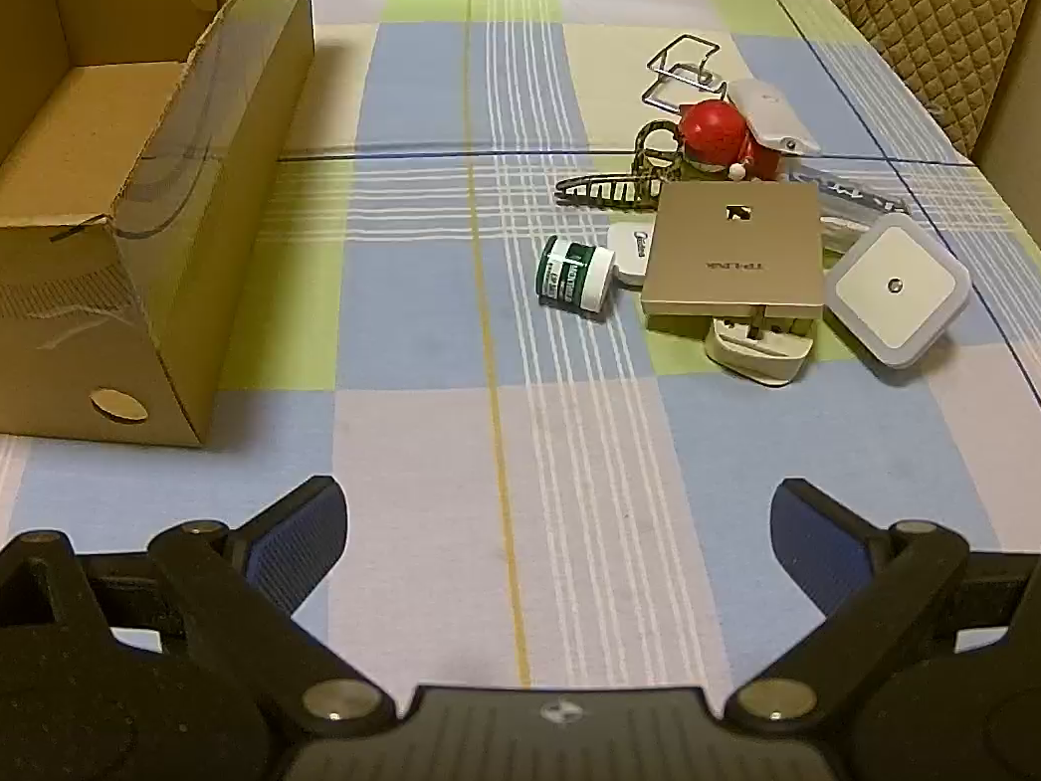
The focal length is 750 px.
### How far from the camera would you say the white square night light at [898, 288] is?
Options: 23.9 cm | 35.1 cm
35.1 cm

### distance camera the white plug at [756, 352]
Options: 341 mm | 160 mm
341 mm

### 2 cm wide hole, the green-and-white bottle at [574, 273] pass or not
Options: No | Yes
No

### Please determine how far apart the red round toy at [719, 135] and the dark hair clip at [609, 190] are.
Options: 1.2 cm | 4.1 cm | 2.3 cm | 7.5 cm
7.5 cm

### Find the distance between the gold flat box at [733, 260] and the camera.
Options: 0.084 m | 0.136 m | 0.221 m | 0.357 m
0.357 m

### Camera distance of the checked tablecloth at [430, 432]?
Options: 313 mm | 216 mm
313 mm

